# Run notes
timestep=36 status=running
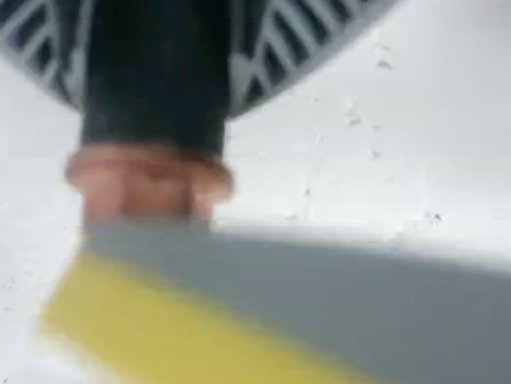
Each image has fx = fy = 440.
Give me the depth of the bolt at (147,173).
roughly 10.3 centimeters
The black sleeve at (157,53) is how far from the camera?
roughly 10.6 centimeters
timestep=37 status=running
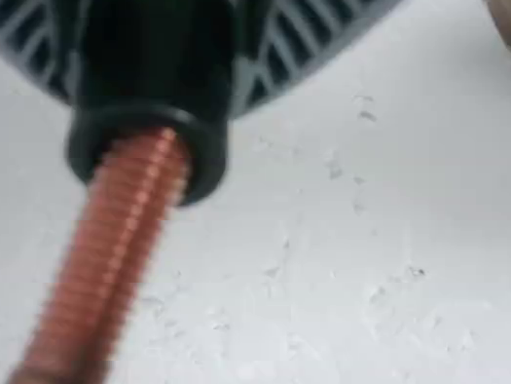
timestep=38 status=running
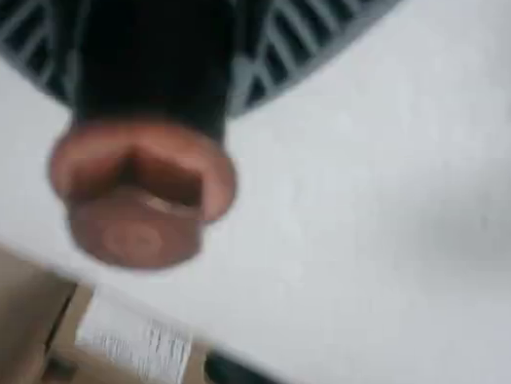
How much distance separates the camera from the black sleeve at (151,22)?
roughly 10.0 centimeters
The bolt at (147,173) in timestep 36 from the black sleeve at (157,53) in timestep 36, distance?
roughly 3.0 centimeters
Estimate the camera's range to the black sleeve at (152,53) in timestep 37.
roughly 5.7 centimeters
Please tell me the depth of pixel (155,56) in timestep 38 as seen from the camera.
roughly 9.8 centimeters
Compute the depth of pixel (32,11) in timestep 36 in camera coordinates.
roughly 10.2 centimeters
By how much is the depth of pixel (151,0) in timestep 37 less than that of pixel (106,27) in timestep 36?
5.0 centimeters
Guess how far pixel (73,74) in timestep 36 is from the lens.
roughly 11.4 centimeters
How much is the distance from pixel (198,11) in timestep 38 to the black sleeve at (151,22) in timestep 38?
roughly 1.2 centimeters
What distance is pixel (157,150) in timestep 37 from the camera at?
roughly 5.4 centimeters
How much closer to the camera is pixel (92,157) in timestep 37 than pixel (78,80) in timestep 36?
5.8 centimeters
